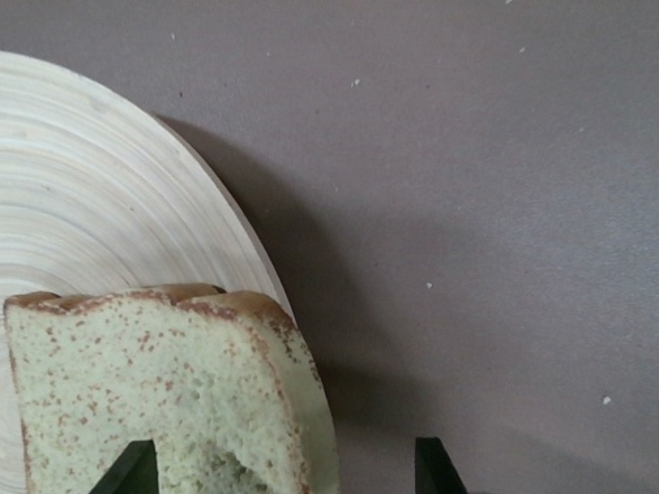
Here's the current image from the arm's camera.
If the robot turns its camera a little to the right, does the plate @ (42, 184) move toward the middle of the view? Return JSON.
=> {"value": "no"}
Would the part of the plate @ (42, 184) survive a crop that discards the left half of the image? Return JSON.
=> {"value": "no"}
